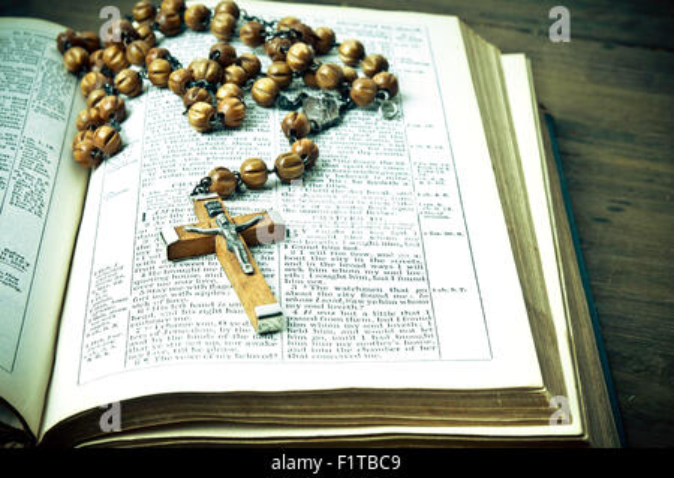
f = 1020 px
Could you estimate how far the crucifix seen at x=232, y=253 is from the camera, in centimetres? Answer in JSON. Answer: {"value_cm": 29.8}
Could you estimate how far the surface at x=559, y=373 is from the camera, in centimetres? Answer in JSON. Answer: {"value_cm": 29.3}
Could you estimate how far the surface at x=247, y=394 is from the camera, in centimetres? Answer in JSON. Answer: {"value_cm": 27.7}
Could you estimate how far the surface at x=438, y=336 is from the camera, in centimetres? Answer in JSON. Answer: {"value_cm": 29.3}
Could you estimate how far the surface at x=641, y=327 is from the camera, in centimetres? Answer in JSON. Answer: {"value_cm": 31.9}
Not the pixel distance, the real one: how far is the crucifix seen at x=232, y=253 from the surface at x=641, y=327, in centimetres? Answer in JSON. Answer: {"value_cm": 12.9}
